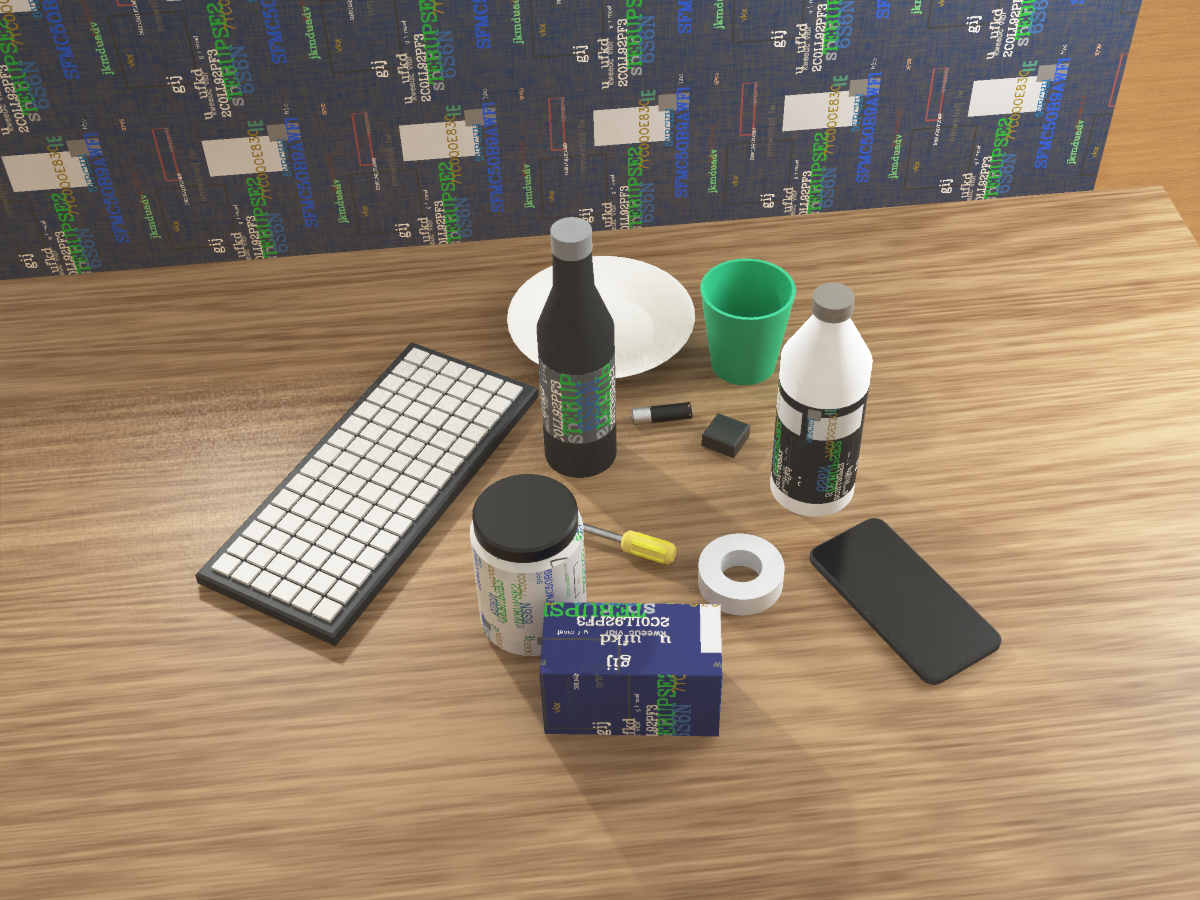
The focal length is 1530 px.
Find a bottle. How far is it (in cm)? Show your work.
Position in the image: (821, 408)
Endpoints: (778, 394), (866, 404)
Size in the image = sqrt((866 - 778)**2 + (404 - 394)**2) = 89 px
Actual size ~ 6.6 cm
Distance from the camera = focal length * actual size / size in the image = 1530 * 6.6 / 89 = 113.5 cm
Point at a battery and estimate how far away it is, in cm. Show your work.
Position in the image: (661, 413)
Endpoints: (631, 416), (691, 410)
Size in the image = sqrt((691 - 631)**2 + (416 - 410)**2) = 60 px
Actual size ~ 5.2 cm
Distance from the camera = focal length * actual size / size in the image = 1530 * 5.2 / 60 = 132.6 cm
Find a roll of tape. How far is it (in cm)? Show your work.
Position in the image: (741, 592)
Endpoints: (698, 574), (783, 574)
Size in the image = 783 - 698 = 85 px
Actual size ~ 6.4 cm
Distance from the camera = focal length * actual size / size in the image = 1530 * 6.4 / 85 = 115.2 cm
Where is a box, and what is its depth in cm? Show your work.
Position in the image: (631, 669)
Endpoints: (540, 667), (721, 670)
Size in the image = sqrt((721 - 540)**2 + (670 - 667)**2) = 181 px
Actual size ~ 12.2 cm
Distance from the camera = focal length * actual size / size in the image = 1530 * 12.2 / 181 = 103.1 cm
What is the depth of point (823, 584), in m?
1.166
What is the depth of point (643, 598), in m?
1.161
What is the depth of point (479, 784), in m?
1.050
